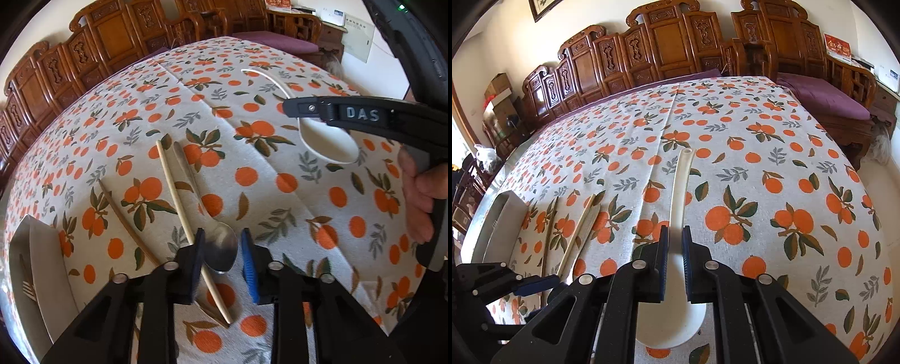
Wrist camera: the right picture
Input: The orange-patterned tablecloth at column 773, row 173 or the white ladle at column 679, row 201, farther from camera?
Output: the orange-patterned tablecloth
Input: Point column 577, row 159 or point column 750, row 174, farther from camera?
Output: point column 577, row 159
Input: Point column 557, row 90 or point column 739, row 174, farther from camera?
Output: point column 557, row 90
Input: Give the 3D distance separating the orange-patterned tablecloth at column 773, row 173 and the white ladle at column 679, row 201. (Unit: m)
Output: 0.127 meters
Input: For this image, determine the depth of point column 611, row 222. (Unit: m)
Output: 0.188 meters
